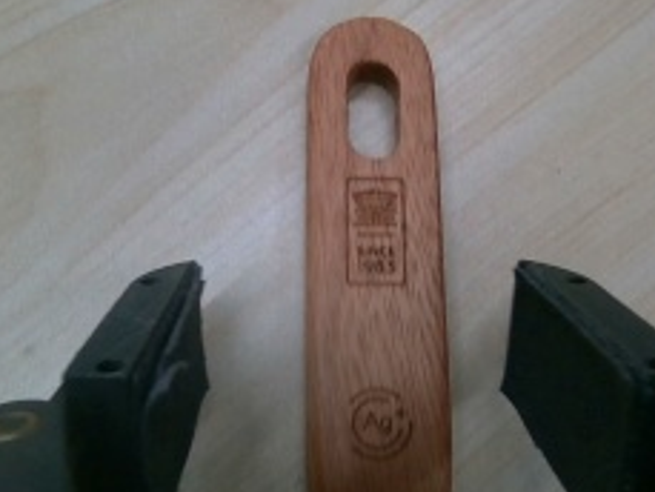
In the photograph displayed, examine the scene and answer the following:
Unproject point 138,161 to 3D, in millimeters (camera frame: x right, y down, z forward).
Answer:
(-38, -17, 124)

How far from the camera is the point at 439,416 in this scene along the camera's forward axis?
10.7 centimetres

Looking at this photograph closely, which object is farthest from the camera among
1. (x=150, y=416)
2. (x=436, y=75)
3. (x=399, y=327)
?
(x=436, y=75)

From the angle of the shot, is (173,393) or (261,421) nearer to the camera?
(173,393)

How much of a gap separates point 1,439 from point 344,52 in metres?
0.09

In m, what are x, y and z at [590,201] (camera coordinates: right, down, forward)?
(0.052, -0.009, 0.127)

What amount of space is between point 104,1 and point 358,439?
10.4 centimetres

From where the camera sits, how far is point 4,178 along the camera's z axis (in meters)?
0.12

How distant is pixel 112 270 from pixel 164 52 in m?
0.05

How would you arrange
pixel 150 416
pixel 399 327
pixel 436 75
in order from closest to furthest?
pixel 150 416
pixel 399 327
pixel 436 75

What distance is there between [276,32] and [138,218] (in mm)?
49

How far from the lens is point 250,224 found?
0.12m

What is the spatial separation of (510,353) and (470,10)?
0.08m

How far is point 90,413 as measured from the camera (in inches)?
2.57

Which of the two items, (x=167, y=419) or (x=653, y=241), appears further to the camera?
(x=653, y=241)

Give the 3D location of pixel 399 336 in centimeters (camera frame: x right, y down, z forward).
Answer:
(1.2, 1.6, 11.0)

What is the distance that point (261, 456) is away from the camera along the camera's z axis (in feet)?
0.36

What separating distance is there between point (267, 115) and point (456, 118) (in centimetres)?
3.9

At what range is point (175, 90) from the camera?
5.03 inches

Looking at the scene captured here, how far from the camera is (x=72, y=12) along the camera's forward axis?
0.13 metres

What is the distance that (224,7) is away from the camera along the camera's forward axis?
0.13 meters

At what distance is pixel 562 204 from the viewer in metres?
0.13

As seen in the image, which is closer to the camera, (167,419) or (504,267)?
(167,419)
